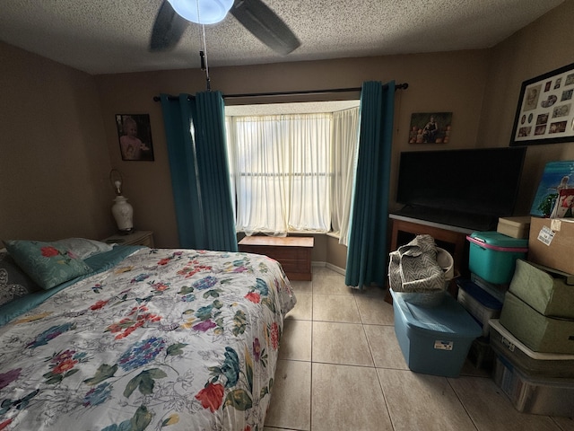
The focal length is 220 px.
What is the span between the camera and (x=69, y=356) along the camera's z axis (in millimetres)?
860

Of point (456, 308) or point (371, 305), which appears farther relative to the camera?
point (371, 305)

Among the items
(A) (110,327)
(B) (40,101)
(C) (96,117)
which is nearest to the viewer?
(A) (110,327)

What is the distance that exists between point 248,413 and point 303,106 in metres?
2.58

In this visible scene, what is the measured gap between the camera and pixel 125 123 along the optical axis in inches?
101

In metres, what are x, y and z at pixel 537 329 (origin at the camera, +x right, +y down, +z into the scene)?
(1.29, 0.59, 1.13)

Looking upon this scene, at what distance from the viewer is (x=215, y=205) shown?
101 inches

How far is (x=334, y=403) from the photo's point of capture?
130cm

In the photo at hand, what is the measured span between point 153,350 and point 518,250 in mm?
2011

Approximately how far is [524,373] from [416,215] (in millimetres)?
1210

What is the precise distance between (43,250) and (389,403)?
2.39 metres

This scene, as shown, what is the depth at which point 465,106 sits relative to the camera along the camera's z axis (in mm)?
2127

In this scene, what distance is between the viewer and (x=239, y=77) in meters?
2.36

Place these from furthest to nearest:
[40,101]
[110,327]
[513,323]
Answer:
[40,101] → [513,323] → [110,327]

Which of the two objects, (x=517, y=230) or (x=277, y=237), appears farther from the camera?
(x=277, y=237)

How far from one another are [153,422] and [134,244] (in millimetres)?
2311

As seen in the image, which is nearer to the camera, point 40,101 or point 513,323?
point 513,323

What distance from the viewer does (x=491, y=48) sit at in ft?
6.55

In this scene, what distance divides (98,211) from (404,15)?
3483 millimetres

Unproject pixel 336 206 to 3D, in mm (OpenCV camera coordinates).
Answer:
(637, -120, 2797)

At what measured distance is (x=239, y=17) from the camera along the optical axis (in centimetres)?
127

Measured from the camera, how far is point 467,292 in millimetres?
1592

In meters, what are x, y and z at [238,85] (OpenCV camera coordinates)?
(-0.53, -1.41, 2.38)
